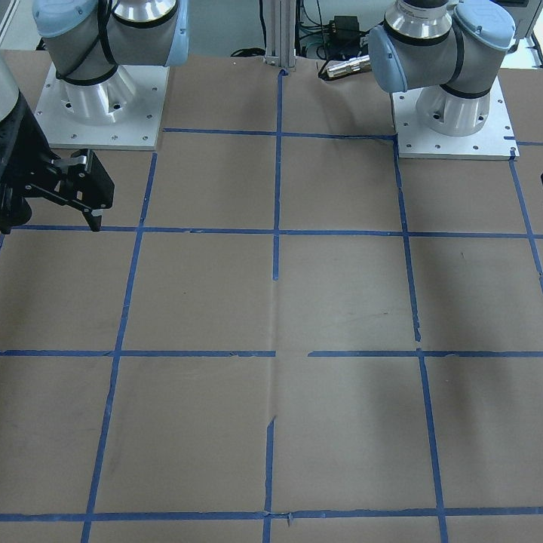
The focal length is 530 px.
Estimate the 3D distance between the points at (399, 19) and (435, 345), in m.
0.547
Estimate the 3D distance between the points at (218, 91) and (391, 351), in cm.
68.8
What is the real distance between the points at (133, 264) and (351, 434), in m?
0.475
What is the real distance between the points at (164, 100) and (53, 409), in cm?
66.3
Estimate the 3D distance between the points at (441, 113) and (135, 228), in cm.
64.6
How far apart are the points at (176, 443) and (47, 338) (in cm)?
28.0
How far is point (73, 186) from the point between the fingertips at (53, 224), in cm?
7.5
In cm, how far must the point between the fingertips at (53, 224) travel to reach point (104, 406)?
34.9
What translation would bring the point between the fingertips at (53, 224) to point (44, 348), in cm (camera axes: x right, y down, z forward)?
-15.3, 17.1, 27.9
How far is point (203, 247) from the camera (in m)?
0.946
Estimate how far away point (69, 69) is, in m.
0.966
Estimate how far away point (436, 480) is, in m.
0.766
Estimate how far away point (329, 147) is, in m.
1.086
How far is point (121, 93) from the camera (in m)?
1.048
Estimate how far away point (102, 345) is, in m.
0.842
